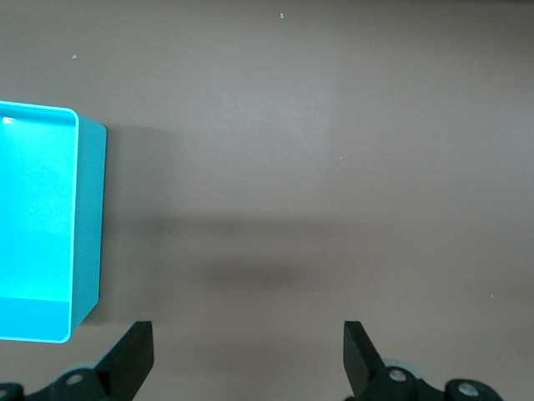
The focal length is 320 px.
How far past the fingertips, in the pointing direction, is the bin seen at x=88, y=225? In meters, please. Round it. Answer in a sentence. The fingertips would come level with the bin seen at x=88, y=225 after a forward move of 0.30 m.
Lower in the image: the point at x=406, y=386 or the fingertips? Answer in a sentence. The point at x=406, y=386 is lower in the image.
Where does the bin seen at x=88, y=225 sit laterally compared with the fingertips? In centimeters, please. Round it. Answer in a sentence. The lateral shift required before the jaws line up with the bin seen at x=88, y=225 is 25 cm left.
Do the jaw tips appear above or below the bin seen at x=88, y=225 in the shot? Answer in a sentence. In the shot, the jaw tips are below the bin seen at x=88, y=225.
